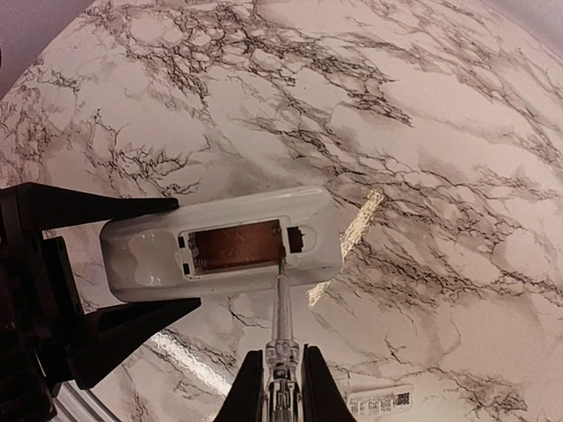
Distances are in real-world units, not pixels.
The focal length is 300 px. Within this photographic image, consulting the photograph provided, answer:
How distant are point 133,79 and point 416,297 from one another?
1.207 feet

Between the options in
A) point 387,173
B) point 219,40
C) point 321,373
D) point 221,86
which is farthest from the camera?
point 219,40

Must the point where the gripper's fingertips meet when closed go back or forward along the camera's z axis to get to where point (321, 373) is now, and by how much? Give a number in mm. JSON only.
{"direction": "back", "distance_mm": 18}

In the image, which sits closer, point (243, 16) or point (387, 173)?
point (387, 173)

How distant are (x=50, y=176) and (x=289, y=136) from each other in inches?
10.64

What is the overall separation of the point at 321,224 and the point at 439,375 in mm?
182

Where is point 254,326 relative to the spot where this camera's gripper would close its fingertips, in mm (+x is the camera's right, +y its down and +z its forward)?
(-18, 40, 129)

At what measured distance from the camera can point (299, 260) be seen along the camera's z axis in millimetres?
141

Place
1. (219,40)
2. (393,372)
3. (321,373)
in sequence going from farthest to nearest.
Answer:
(219,40) → (393,372) → (321,373)

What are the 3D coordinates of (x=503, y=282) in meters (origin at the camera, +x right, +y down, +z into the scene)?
(0.206, 0.067, 0.214)

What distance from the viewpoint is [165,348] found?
0.22 m

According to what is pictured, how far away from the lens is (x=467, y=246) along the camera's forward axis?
0.745ft

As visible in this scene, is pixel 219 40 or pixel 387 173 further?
pixel 219 40

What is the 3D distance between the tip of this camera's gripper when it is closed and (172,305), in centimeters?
7.5

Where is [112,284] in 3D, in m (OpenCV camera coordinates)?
(-0.092, 0.043, 0.151)

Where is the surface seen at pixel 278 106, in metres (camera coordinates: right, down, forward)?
(0.003, -0.097, 0.278)

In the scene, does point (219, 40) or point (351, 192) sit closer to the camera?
point (351, 192)

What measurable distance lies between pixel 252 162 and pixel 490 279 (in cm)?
23.9

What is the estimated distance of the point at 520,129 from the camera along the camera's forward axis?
0.26m

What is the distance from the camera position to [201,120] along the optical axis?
0.28 meters

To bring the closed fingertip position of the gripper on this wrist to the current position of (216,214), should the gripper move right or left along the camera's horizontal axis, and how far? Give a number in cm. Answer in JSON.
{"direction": "left", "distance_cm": 3.0}

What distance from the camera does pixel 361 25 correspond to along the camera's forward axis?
0.31 metres

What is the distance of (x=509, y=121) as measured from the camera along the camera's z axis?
25.9 centimetres

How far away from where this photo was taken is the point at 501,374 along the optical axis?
7.48 inches

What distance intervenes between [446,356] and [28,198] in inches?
11.59

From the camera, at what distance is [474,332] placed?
205 millimetres

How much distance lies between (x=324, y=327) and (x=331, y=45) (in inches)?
11.20
